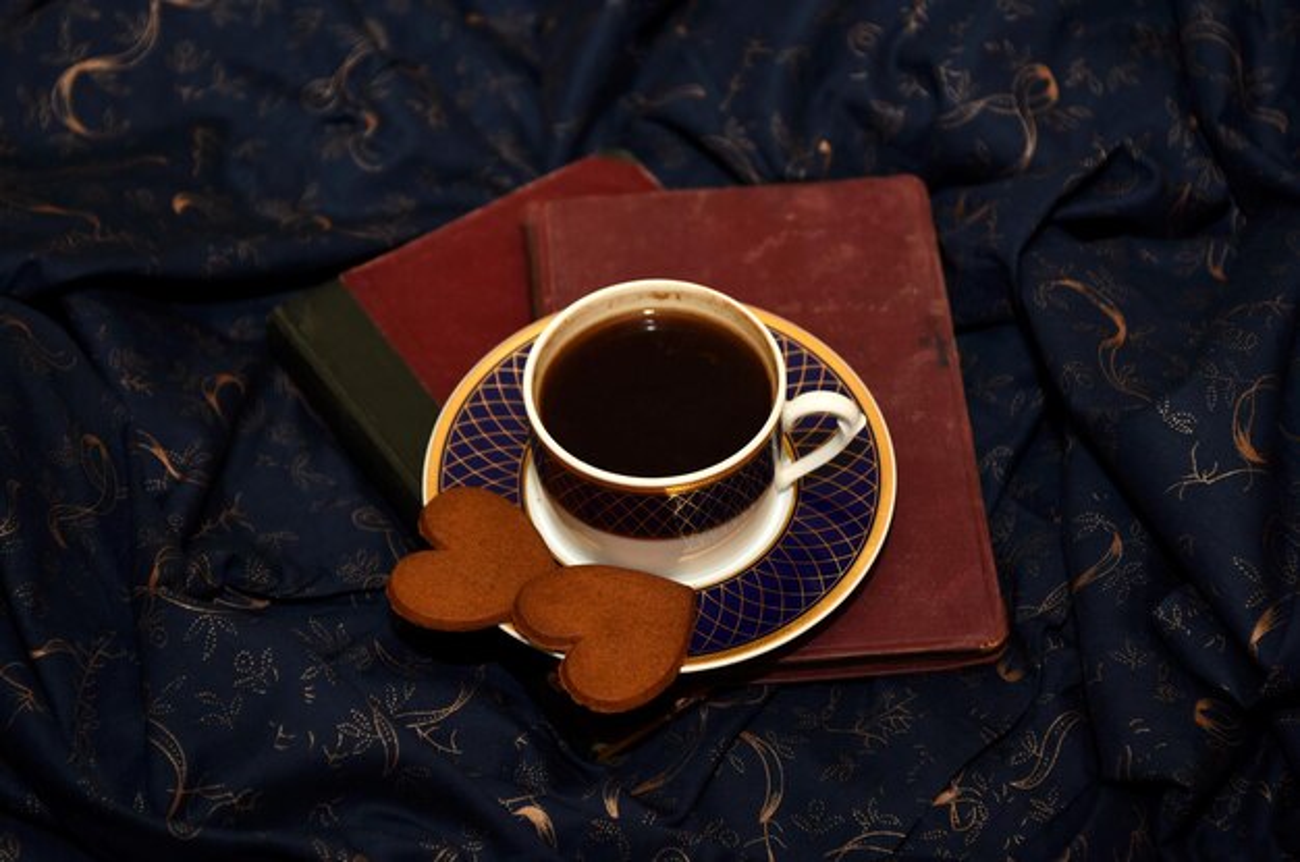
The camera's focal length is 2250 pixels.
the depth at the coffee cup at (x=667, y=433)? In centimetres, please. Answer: 68.5 cm
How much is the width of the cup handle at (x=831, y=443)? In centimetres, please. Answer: 2.2 cm
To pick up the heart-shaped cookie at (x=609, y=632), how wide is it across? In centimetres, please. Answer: 5.3 cm
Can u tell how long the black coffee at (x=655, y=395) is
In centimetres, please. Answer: 7.2 cm
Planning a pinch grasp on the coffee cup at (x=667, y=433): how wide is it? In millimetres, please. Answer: 89 mm
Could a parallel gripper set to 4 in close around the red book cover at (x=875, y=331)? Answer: No
